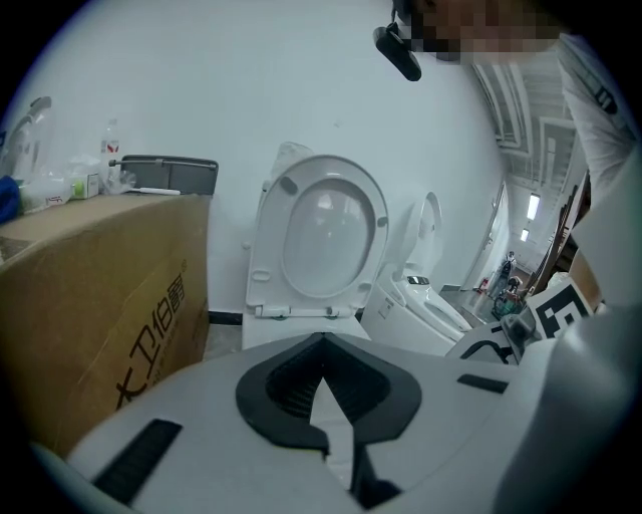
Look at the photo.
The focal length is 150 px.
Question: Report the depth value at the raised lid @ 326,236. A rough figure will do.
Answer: 37 centimetres, roughly.

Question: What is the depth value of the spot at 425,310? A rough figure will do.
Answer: I'd say 59 centimetres.

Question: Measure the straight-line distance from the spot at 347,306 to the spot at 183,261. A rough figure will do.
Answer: Just about 49 centimetres.

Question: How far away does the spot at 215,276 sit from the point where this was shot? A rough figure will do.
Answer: About 59 centimetres.

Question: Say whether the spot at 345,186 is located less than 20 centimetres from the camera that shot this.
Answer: No

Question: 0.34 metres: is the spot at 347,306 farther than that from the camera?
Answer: Yes

